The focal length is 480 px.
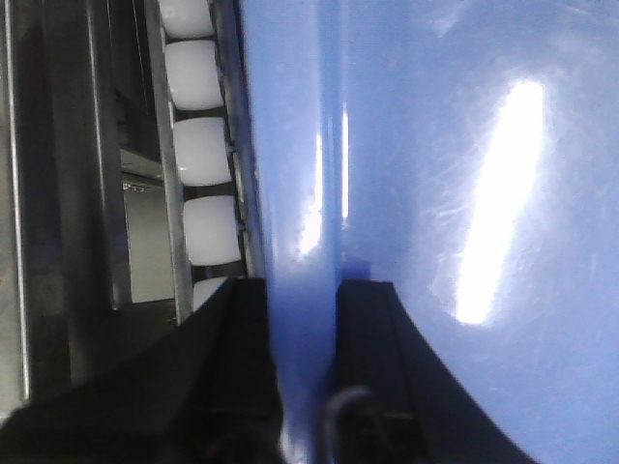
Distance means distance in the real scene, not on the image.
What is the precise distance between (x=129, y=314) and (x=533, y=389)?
184mm

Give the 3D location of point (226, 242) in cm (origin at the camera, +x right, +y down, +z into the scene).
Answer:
(-3.1, 1.4, 20.7)

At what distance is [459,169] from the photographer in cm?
14.2

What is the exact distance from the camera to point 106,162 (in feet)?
0.799

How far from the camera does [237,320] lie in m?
0.095

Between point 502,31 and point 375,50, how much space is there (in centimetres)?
3.6

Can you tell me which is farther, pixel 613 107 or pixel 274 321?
pixel 613 107

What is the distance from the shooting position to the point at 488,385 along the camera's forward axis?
15.1 centimetres

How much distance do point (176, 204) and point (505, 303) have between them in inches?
5.33

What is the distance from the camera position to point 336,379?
0.298 feet

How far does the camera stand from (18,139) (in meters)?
0.199

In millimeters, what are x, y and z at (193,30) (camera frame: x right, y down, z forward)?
(-45, -78, 208)

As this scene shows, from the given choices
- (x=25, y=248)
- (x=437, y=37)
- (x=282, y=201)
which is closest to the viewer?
(x=282, y=201)

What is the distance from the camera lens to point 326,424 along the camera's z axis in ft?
0.321

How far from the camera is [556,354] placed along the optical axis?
0.151 metres

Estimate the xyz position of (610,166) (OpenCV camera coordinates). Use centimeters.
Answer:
(9.3, -1.3, 14.4)

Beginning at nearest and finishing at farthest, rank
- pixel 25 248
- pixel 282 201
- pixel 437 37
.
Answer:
pixel 282 201 < pixel 437 37 < pixel 25 248

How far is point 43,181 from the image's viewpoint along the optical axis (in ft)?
0.679

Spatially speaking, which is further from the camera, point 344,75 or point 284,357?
point 344,75

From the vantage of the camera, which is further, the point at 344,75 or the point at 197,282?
the point at 197,282

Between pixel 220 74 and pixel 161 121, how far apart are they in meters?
0.033

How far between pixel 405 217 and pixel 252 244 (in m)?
0.073

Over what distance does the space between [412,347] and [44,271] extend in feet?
0.572
